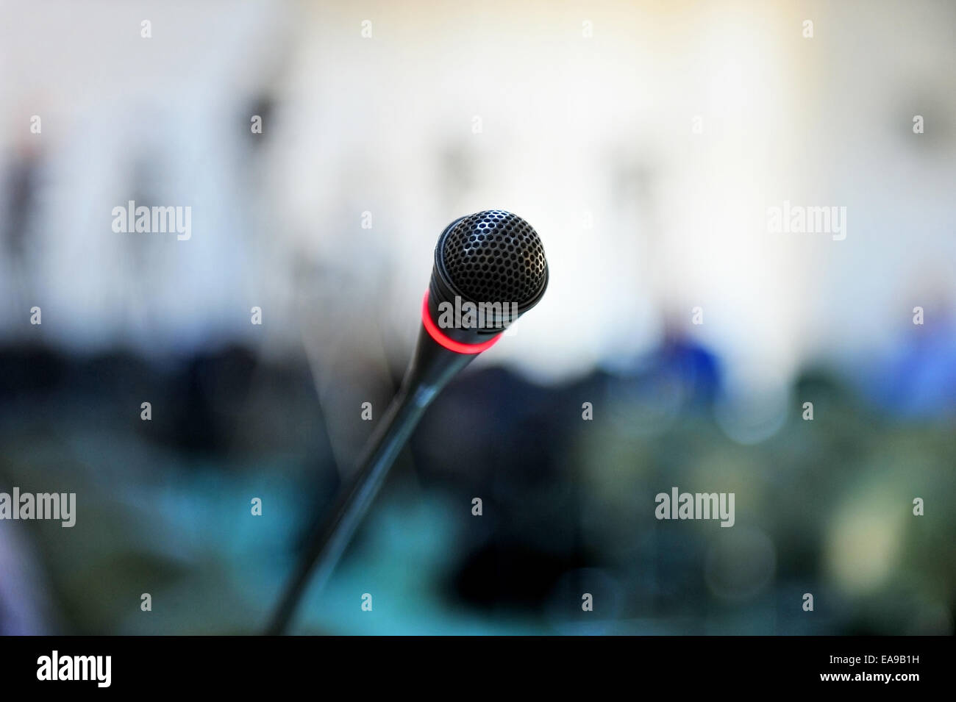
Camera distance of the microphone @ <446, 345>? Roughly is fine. 219 millimeters
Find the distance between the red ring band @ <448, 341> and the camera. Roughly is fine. 217 millimeters
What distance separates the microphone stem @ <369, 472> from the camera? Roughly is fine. 259 millimeters
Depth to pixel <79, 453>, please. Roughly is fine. 360 millimeters
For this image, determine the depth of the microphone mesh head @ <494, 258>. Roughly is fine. 197 millimeters
